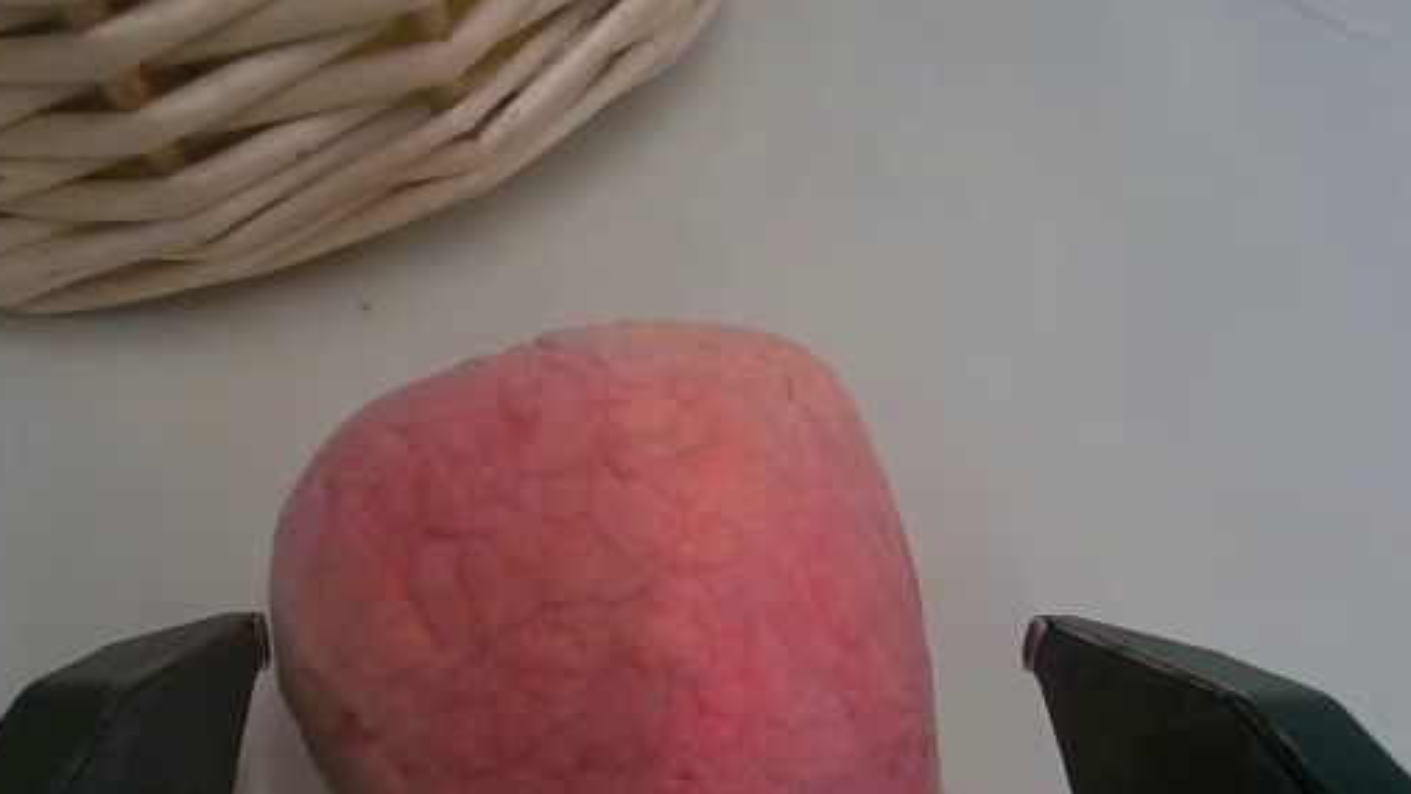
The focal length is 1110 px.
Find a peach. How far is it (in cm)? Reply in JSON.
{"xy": [602, 655], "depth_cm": 7.7}
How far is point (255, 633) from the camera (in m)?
0.090
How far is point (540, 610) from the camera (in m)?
0.079
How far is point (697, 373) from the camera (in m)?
0.088
